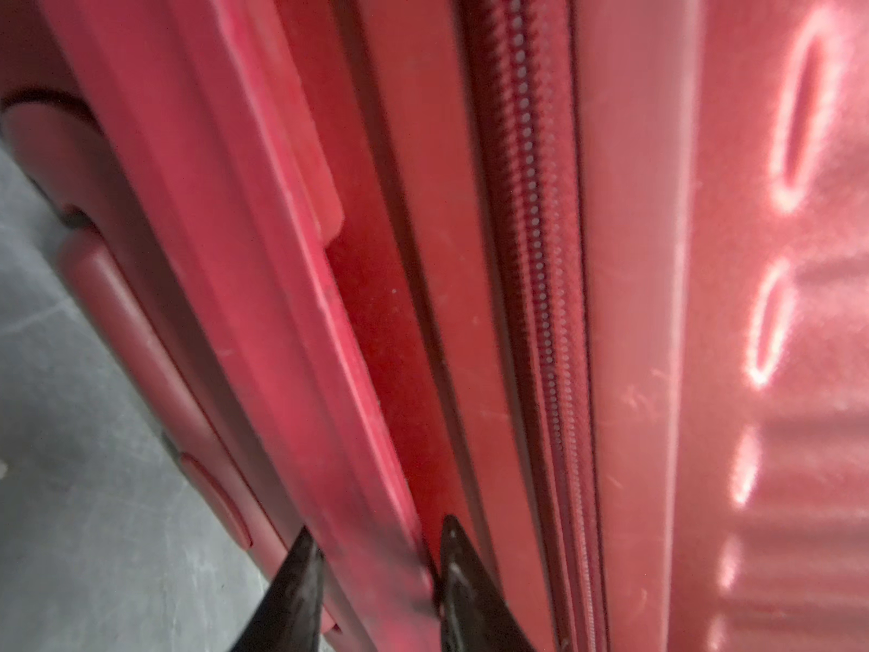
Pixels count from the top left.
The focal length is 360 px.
**Question:** Someone told to hand over the right one of the zip seen at <533, 226> and the carry handle seen at <288, 237>, as seen in this photo, gives the zip seen at <533, 226>. Was that wrong?
(A) yes (B) no
**Answer:** (B) no

**Question:** If someone looks at a mirrored copy of this photo, which side, left or right, should they search for the carry handle seen at <288, 237>?
(A) right (B) left
**Answer:** (A) right

